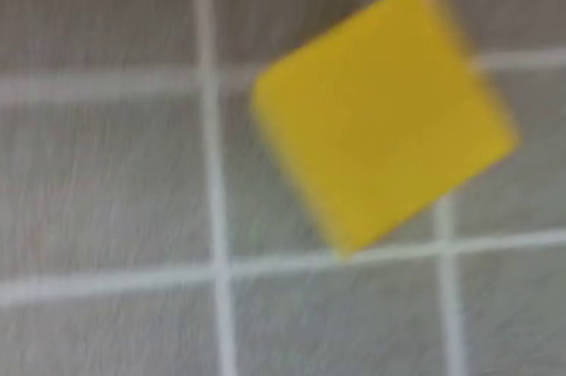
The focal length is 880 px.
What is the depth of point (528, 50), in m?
0.216
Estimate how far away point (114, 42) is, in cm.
19.6
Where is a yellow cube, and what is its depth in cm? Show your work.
Position in the image: (377, 115)
Opposite edges: (328, 32), (434, 200)
Size in pixels = √((434 - 328)² + (200 - 32)²) = 199 px
Actual size ≈ 3.9 cm
Distance from the camera = focal length · actual size / size in pixels = 880 · 3.9 / 199 = 17.2 cm
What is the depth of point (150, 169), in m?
0.195
